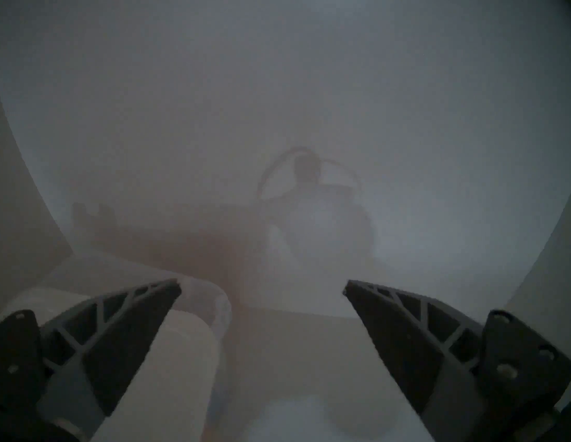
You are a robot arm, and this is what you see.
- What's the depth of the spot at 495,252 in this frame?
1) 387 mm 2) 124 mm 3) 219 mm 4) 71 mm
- 1
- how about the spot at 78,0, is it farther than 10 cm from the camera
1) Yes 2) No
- 1
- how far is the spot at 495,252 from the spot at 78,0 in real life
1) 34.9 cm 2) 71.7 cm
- 2
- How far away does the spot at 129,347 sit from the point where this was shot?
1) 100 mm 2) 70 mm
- 2
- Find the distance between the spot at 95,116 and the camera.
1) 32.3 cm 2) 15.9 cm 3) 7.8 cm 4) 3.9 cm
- 1
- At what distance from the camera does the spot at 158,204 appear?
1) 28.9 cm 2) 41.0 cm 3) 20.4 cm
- 2
